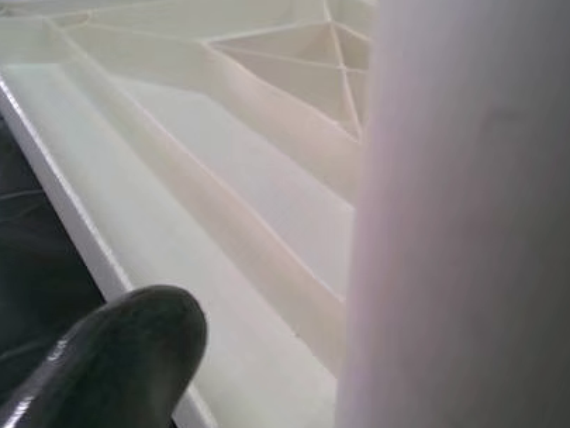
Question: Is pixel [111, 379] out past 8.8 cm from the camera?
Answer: No.

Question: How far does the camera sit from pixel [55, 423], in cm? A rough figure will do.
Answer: 6 cm.

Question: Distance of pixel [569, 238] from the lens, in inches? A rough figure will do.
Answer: 2 in.

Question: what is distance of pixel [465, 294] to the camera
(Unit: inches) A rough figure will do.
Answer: 2 in.

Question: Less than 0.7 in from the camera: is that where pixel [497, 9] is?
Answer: No.

